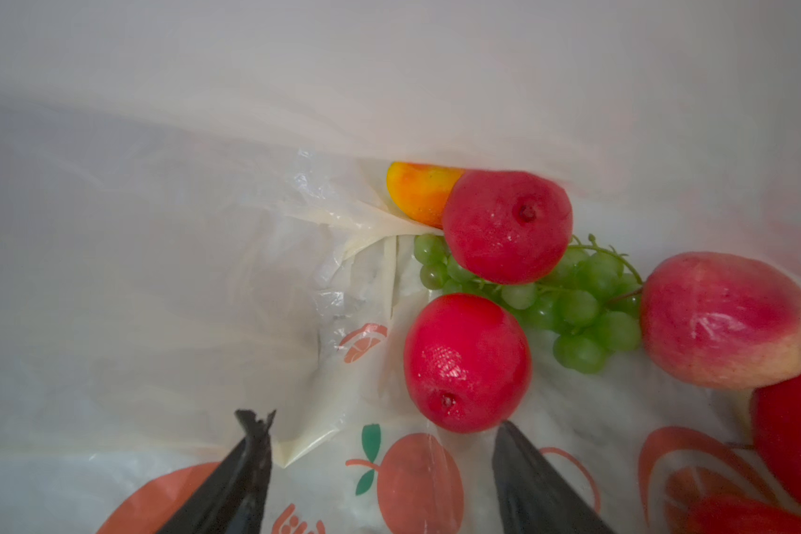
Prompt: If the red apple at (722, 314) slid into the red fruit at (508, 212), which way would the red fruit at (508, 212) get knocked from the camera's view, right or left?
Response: Left

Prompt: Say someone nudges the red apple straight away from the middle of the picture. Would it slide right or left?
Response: Right

